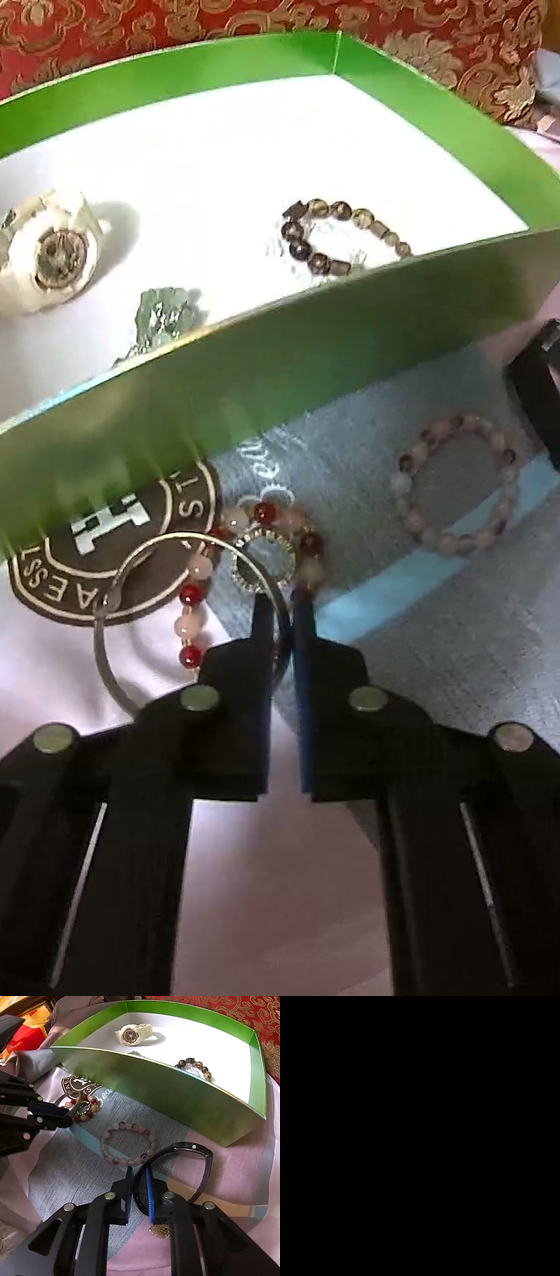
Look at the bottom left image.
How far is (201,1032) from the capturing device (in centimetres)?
17.4

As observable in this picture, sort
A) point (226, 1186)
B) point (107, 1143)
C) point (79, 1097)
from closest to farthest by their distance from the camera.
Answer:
point (226, 1186) → point (107, 1143) → point (79, 1097)

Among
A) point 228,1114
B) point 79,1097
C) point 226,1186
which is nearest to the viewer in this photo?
point 228,1114

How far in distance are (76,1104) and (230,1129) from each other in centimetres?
18.1

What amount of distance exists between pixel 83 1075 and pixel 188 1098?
0.530ft

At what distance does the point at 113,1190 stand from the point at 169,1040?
0.25m

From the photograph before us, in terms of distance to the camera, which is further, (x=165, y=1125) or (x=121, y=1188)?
(x=165, y=1125)

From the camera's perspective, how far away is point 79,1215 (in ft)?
0.21

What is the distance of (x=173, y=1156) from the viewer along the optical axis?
0.13m

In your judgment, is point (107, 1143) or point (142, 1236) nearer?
point (142, 1236)

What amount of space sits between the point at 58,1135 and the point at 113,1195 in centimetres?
12.9

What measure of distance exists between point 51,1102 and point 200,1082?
8.28 inches

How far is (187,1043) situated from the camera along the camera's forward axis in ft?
0.61

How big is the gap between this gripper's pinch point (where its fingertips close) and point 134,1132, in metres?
0.04

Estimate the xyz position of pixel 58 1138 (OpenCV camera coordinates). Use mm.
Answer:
(-109, 4, 153)

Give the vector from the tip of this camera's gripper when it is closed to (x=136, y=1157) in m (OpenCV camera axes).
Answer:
(-0.004, -0.015, 0.004)

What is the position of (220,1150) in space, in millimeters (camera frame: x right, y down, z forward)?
(85, 15, 122)

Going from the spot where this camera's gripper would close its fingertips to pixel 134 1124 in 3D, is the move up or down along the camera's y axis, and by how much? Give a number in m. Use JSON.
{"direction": "up", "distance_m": 0.050}

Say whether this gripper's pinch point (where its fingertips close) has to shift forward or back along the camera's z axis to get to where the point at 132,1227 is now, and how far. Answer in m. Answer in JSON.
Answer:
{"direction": "back", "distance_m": 0.024}

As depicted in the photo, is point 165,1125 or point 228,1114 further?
point 165,1125

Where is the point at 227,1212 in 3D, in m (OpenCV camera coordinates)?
(0.089, 0.077, 0.095)

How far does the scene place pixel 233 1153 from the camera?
116 mm

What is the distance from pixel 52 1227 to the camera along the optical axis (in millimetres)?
46

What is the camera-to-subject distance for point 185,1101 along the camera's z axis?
4.00 inches

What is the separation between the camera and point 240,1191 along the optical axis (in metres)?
0.10

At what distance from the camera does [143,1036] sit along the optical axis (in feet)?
0.60
